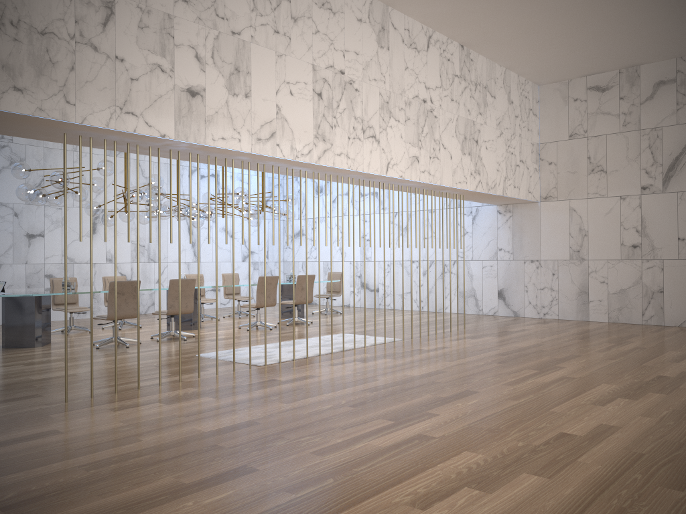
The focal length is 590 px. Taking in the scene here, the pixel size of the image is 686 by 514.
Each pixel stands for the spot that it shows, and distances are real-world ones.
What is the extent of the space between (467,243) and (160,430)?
1048 cm

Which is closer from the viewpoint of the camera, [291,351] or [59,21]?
[59,21]

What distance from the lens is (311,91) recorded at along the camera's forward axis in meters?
7.45

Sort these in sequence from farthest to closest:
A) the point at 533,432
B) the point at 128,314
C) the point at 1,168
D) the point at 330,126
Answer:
the point at 1,168, the point at 128,314, the point at 330,126, the point at 533,432

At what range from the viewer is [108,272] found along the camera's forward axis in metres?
13.8

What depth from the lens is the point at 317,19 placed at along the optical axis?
7557 millimetres

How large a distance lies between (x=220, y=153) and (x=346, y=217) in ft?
31.8

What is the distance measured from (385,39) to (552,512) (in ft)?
23.6

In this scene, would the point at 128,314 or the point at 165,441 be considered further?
the point at 128,314

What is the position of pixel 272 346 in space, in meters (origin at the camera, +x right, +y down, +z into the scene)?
(-1.03, 1.31, 8.72)

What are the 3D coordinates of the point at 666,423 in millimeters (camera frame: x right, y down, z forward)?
(2479, 1282, 4557)

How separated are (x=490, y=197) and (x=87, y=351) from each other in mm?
7796

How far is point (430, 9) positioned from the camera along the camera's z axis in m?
8.81

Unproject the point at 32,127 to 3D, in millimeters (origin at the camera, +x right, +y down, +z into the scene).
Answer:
(-2814, -1175, 5384)

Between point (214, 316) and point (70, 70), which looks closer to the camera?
point (70, 70)

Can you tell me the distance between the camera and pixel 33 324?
29.2ft

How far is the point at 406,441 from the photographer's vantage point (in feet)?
13.7

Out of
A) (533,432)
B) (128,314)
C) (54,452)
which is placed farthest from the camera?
(128,314)

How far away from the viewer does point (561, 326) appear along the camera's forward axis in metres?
11.2

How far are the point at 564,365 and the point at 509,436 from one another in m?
3.19

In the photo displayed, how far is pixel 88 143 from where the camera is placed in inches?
241

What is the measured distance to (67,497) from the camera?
3.21 metres

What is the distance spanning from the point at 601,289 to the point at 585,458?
352 inches
